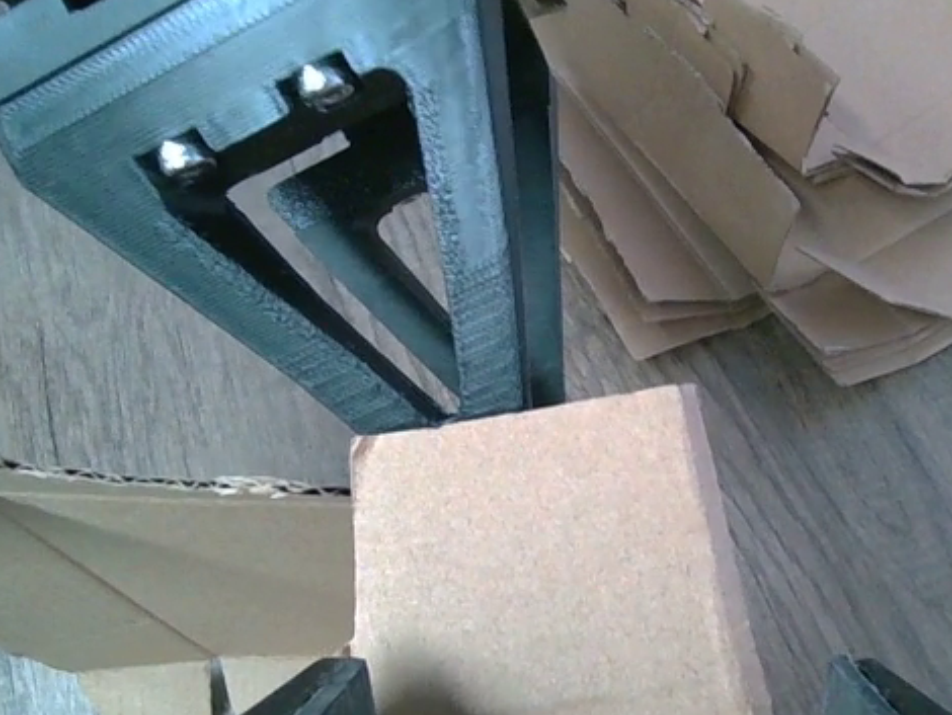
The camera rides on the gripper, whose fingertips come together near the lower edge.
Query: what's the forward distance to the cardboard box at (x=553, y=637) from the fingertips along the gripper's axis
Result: 7 mm
